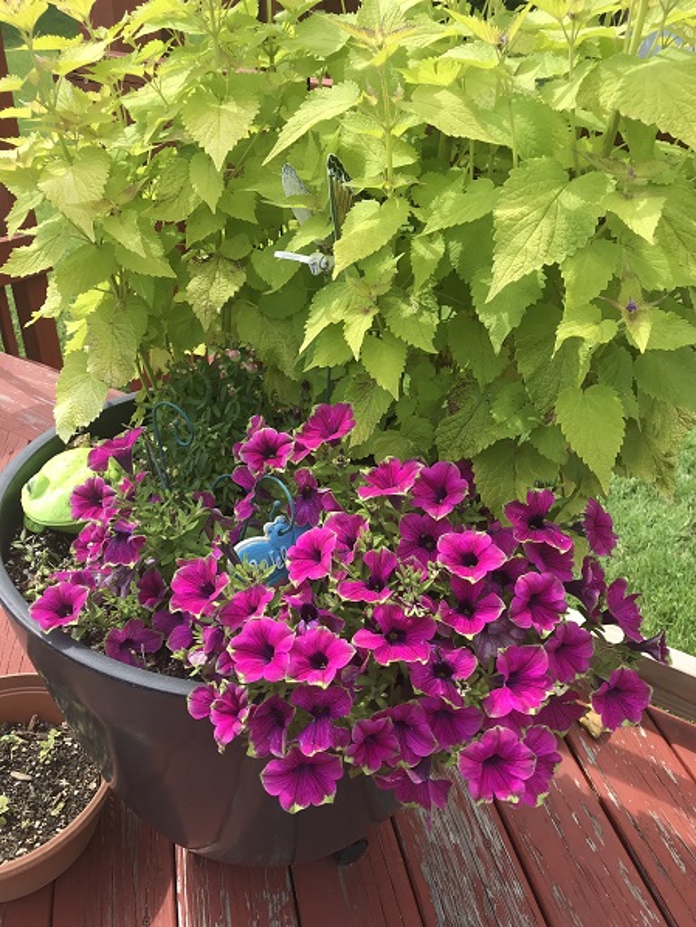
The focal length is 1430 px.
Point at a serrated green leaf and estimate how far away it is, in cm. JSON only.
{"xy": [543, 219], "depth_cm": 106.4}
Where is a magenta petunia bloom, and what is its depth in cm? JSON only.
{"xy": [303, 778], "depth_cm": 103.8}
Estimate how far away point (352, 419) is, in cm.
120.8
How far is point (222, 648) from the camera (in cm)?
109.2
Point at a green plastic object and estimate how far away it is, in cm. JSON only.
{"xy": [55, 492], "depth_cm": 132.6}
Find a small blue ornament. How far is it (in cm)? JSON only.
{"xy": [272, 547], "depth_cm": 117.1}
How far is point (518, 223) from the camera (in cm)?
106.3
